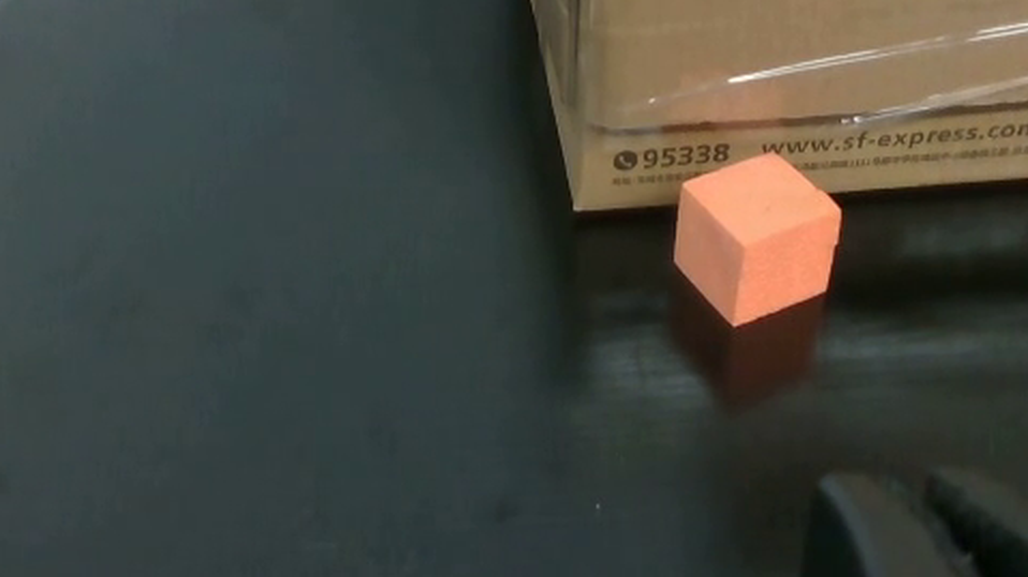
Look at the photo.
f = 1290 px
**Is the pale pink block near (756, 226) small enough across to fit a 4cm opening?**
no

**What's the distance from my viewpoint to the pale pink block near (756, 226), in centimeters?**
Close to 40.4cm.

